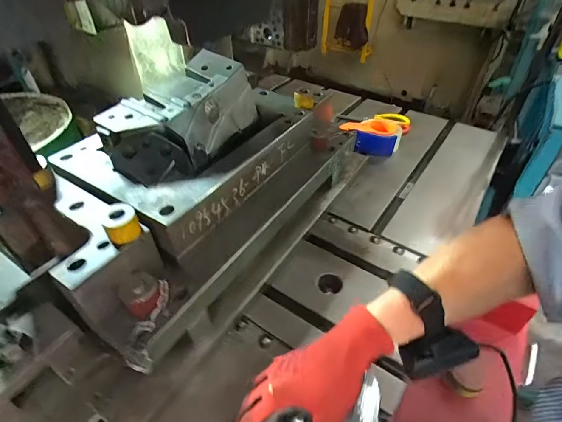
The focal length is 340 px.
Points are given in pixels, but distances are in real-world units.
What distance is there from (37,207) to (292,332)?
0.43 metres

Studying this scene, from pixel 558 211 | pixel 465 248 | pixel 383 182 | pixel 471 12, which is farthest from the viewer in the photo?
pixel 471 12

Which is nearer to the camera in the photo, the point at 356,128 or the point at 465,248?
the point at 465,248

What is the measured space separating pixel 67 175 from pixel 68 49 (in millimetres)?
1385

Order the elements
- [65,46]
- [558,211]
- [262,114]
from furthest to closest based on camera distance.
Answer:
[65,46] > [262,114] > [558,211]

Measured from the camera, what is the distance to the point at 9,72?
6.186 ft

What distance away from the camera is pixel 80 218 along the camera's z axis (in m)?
0.46

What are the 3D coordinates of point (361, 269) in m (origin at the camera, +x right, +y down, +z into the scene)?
(0.151, 0.110, 0.635)

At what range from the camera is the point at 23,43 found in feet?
5.51

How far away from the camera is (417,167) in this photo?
0.88m

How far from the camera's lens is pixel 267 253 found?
612mm

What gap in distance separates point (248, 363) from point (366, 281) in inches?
9.68

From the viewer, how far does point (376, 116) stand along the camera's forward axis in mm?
1017

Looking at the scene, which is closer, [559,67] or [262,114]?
[262,114]

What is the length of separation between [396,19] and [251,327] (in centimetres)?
240.9

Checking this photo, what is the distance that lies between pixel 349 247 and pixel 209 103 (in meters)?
0.38

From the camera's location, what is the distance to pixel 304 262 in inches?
26.10

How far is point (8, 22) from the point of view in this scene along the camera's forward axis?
5.197 feet

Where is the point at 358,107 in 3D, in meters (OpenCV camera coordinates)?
(0.243, -0.323, 1.053)

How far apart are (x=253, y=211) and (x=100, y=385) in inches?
14.17

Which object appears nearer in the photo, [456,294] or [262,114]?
[456,294]

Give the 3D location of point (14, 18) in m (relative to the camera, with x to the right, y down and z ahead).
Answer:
(-1.206, -0.871, 1.547)

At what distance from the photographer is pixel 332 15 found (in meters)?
2.43
